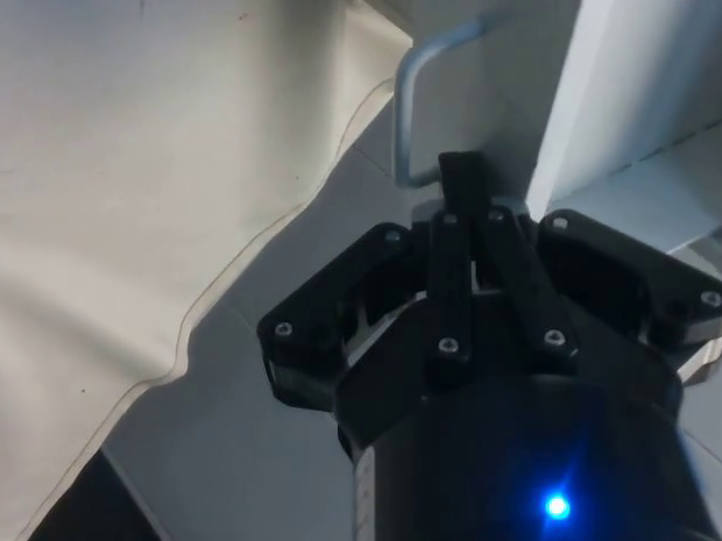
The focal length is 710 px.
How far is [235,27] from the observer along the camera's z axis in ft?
1.606

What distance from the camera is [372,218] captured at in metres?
1.430

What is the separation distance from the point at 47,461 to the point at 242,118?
0.388 meters

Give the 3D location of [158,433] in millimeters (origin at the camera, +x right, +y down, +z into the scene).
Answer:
(-413, 334, 1454)

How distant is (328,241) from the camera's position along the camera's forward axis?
144.8cm

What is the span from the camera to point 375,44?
1.965ft

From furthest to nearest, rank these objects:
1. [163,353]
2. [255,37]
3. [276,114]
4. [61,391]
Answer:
[163,353], [61,391], [276,114], [255,37]

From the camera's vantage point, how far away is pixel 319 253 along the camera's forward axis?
144.8cm

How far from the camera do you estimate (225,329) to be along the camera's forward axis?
4.816ft

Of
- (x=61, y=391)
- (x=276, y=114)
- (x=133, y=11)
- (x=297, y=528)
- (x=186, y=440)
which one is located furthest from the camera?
(x=186, y=440)

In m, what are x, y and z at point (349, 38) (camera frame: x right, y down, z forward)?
(-0.009, -0.185, 0.573)

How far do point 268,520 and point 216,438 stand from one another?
7.68 inches

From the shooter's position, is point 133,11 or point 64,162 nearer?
point 133,11

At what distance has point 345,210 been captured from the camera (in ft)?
4.782

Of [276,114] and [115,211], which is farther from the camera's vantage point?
[276,114]

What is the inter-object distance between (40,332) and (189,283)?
14.0cm

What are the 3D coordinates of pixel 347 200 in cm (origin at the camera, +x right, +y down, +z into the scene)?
(-2.8, -14.4, 146.2)

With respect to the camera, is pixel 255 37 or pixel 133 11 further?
pixel 255 37

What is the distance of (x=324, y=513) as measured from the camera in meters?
1.303

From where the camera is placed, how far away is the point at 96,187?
496 millimetres

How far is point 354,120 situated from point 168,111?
0.225m

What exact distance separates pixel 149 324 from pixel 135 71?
0.816 feet

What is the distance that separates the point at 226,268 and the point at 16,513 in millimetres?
326
